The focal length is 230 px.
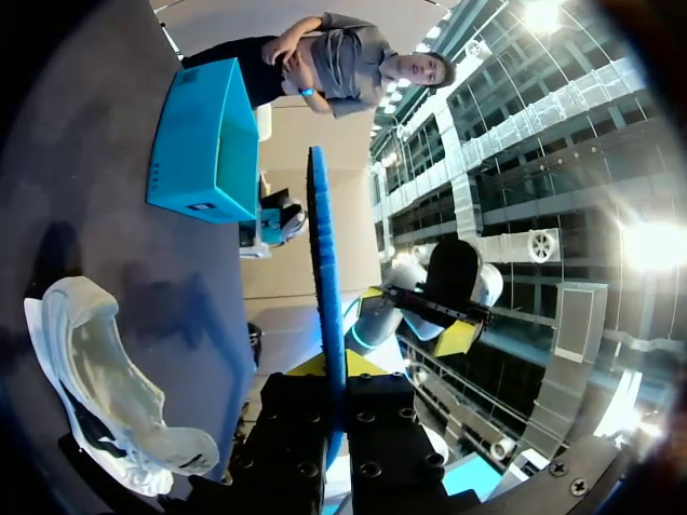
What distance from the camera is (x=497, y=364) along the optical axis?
3470 millimetres

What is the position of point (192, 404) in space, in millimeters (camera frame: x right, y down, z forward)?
(-320, 309, 330)

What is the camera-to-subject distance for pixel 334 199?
261.5cm

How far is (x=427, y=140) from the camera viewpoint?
4.930m

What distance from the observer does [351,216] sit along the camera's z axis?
2608 millimetres

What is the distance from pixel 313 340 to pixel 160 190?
2.163 metres

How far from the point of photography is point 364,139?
245.3 centimetres

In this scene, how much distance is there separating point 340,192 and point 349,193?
0.105 metres

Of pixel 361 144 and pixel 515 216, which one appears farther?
pixel 515 216

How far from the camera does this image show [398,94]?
486.5 cm

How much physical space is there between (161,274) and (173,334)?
118 mm

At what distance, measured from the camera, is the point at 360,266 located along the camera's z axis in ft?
8.154

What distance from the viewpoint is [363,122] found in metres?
2.268

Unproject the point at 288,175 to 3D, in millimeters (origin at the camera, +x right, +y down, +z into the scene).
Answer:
(-645, -979, 2546)

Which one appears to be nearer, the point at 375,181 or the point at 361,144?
the point at 361,144

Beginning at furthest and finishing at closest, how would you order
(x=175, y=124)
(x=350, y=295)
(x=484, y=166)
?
1. (x=484, y=166)
2. (x=350, y=295)
3. (x=175, y=124)

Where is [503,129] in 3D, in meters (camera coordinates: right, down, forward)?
(2.501, -2.027, 2.488)

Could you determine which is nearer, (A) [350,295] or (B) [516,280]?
(A) [350,295]

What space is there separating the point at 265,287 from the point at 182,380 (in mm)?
1993

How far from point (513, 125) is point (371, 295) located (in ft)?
12.631

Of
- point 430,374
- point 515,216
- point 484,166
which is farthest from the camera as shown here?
point 430,374

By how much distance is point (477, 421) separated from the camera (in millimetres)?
3400

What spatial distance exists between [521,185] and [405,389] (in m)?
4.398
